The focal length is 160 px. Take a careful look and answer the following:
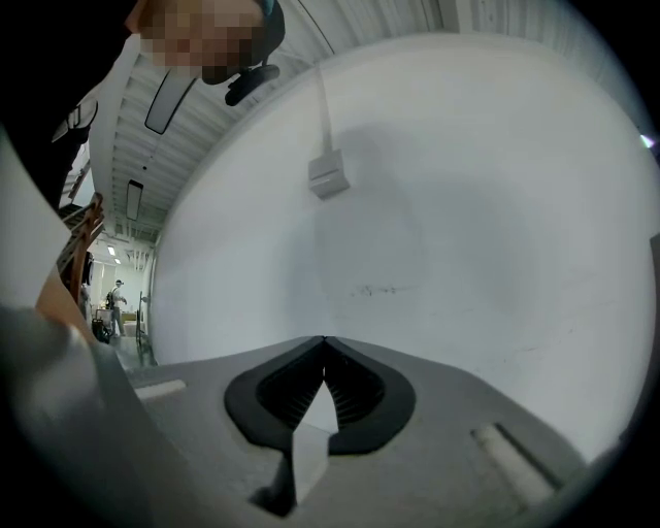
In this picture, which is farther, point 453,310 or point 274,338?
point 274,338

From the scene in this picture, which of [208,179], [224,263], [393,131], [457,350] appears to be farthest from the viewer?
[208,179]

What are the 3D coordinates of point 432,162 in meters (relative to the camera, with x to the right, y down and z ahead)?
(0.201, -0.193, 0.238)

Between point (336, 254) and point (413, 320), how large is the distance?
0.18 metres

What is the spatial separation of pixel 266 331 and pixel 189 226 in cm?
103.0

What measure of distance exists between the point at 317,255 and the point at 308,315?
0.412 ft

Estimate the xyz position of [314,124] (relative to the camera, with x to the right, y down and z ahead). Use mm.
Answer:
(-47, -457, 417)

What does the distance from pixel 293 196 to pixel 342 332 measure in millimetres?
346

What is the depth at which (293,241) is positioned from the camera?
0.36 meters

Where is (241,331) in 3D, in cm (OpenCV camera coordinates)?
(-25.5, 20.6, 40.4)

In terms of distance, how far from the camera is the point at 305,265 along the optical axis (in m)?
0.33

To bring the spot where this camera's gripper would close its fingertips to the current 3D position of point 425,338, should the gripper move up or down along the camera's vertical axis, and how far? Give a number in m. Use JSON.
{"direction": "down", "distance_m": 0.067}

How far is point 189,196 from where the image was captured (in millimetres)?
1086

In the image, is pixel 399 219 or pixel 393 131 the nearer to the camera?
pixel 399 219

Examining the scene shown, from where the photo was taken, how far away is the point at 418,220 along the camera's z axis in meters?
0.24

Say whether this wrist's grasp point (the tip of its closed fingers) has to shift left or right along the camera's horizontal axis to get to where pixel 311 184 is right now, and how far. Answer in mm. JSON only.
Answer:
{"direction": "left", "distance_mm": 28}

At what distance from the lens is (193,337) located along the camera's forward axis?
0.59m

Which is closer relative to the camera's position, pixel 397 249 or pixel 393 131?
pixel 397 249

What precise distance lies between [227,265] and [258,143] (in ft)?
1.83

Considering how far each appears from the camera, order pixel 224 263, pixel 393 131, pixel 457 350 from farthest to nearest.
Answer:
pixel 224 263, pixel 393 131, pixel 457 350

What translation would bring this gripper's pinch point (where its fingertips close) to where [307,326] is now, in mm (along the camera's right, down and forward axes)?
(-35, 80, 200)

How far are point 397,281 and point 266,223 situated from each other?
369 millimetres

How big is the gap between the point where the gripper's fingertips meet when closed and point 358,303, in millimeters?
174

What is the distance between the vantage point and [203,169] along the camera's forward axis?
102.8cm

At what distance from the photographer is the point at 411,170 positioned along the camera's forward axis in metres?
0.26

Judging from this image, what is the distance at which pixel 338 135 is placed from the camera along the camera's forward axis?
35.7cm

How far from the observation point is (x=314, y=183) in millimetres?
311
